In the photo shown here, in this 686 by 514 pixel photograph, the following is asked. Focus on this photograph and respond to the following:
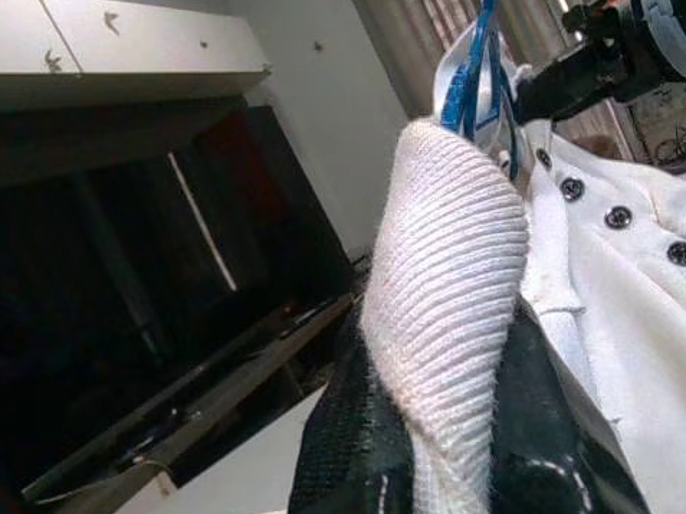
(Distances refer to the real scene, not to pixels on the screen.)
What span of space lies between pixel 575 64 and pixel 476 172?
28.6cm

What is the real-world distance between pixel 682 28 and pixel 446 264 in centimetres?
28.6

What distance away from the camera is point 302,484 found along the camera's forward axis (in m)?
0.062

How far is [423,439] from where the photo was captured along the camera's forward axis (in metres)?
0.057

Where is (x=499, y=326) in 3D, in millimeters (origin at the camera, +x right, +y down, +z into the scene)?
(17, 7, 62)

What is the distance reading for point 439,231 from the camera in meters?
0.066

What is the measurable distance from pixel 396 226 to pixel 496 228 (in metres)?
0.012

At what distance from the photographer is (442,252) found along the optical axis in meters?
0.065

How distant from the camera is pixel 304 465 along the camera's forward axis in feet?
0.207

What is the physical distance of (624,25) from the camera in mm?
294

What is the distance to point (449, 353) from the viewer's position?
0.196 ft

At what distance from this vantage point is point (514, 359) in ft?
0.200

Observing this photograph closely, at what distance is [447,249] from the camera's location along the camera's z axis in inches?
2.54

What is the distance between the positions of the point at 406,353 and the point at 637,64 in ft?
0.978

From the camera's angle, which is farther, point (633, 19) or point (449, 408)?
point (633, 19)

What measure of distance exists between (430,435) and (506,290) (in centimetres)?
1.8

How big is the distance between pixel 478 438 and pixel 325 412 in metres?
0.017

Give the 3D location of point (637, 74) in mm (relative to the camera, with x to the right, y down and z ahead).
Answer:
(155, -96, 297)

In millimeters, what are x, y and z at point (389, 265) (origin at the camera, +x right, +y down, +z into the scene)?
(5, 1, 68)
